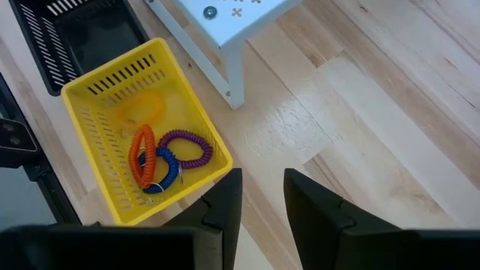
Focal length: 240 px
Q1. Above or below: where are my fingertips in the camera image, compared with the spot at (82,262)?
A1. In the camera image, the fingertips are above the spot at (82,262).

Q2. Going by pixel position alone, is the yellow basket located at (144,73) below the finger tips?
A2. No.

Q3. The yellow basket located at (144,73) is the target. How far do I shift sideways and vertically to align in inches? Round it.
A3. 5 inches left, then 1 inch up.

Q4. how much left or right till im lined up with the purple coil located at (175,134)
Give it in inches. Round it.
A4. 3 inches left.

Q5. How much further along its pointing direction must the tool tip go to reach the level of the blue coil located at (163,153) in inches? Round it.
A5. Around 5 inches.

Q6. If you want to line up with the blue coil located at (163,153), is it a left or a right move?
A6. Left.

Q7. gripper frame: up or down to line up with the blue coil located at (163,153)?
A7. Go down.

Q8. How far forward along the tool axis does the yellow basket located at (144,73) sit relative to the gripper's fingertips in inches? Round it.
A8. Around 7 inches.

